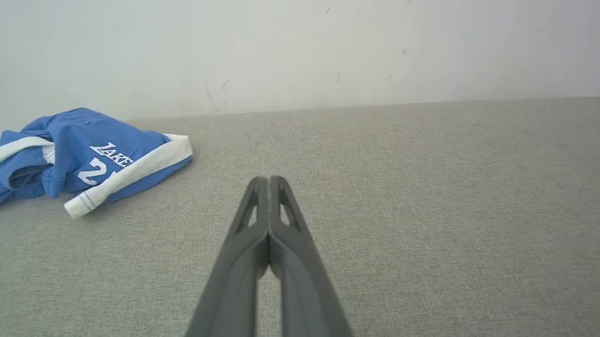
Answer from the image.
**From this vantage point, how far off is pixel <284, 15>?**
Around 545 millimeters.

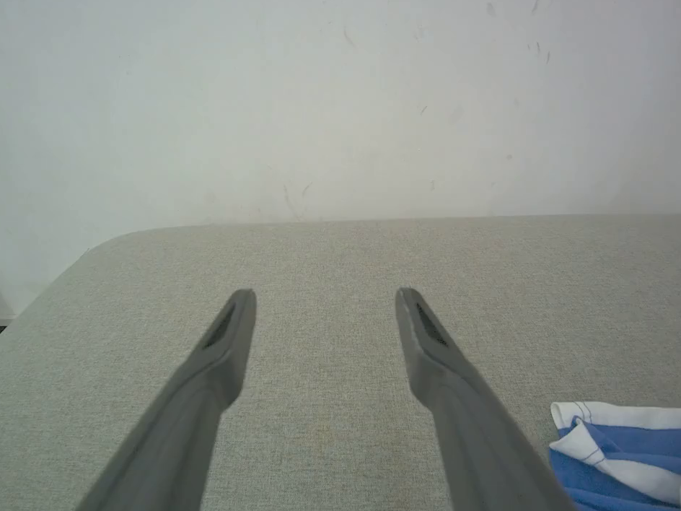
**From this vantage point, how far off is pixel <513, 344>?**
Around 284 millimeters.

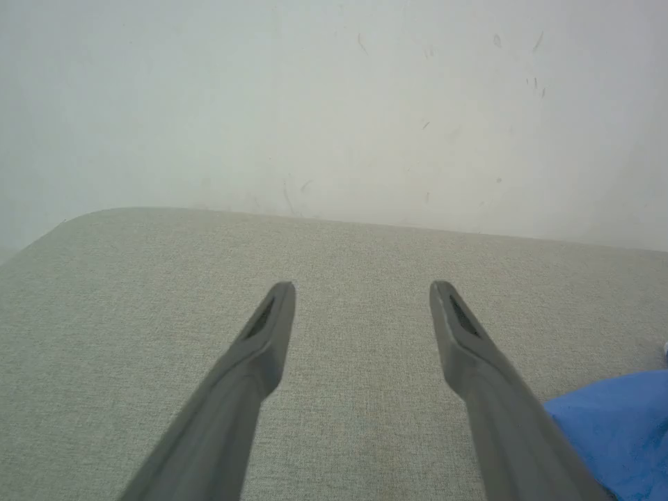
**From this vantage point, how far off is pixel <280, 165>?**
Around 635 millimeters.

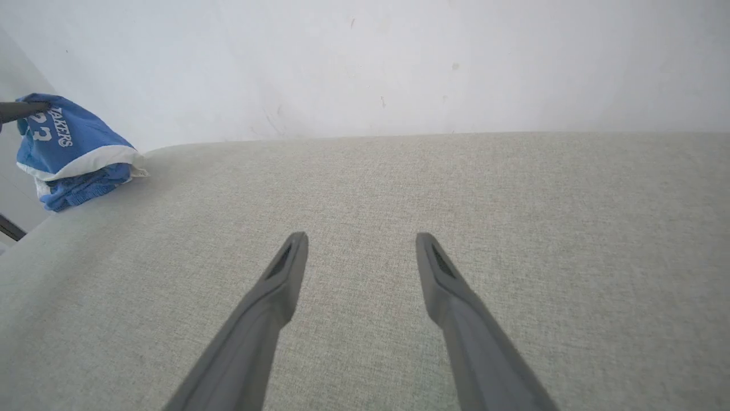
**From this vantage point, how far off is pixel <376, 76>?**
Around 472 millimeters.

